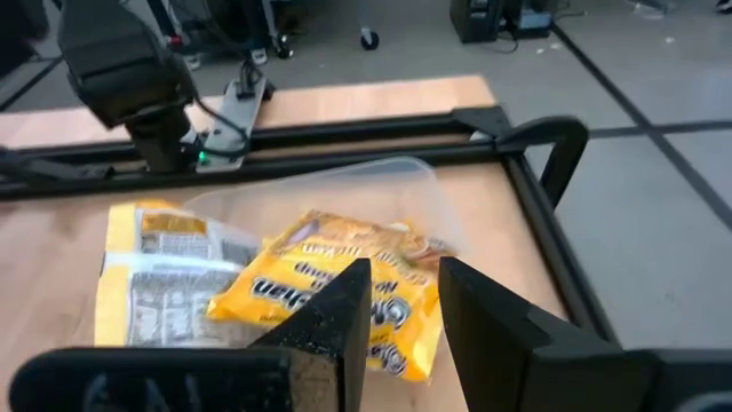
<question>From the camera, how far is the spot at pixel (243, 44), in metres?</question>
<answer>around 2.371 metres</answer>
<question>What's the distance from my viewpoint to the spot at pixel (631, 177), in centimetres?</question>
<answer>around 151.9 centimetres</answer>
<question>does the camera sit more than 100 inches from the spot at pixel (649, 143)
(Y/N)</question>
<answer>N</answer>
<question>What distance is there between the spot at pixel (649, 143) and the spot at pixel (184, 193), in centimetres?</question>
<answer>around 195.9 centimetres</answer>
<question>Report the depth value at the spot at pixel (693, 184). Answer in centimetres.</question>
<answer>around 147.1 centimetres</answer>
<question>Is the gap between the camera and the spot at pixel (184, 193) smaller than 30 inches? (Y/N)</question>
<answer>Y</answer>
